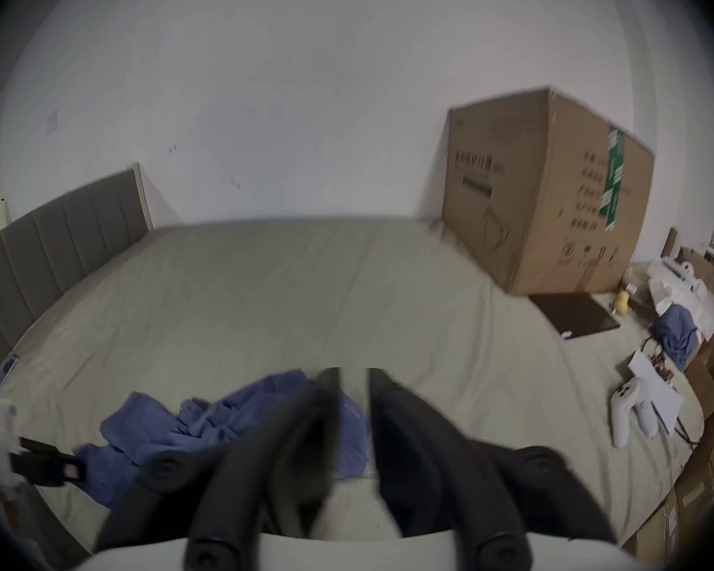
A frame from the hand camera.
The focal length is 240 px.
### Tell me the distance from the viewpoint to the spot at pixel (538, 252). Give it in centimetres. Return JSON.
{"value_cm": 46.0}

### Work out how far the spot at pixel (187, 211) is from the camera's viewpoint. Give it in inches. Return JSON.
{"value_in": 38.7}

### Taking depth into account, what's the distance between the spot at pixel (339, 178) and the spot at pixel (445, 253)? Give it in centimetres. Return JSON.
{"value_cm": 54.1}

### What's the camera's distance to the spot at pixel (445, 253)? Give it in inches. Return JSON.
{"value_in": 28.1}

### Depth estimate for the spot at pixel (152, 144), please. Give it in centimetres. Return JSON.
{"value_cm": 77.5}

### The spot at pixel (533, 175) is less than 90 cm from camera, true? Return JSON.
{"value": true}

